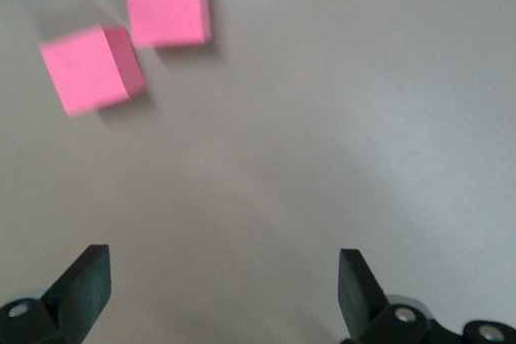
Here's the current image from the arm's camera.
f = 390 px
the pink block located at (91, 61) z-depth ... 33.1 cm
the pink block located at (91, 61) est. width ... 7.7 cm
